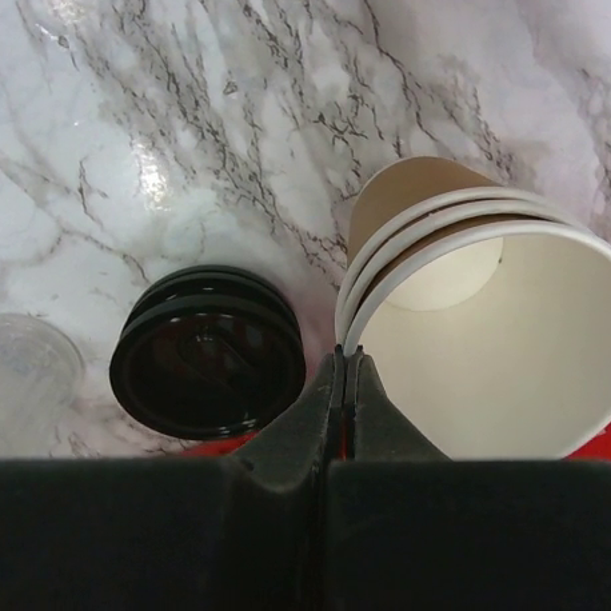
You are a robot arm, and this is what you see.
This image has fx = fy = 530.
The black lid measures 87 mm across.
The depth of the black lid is 271 mm.
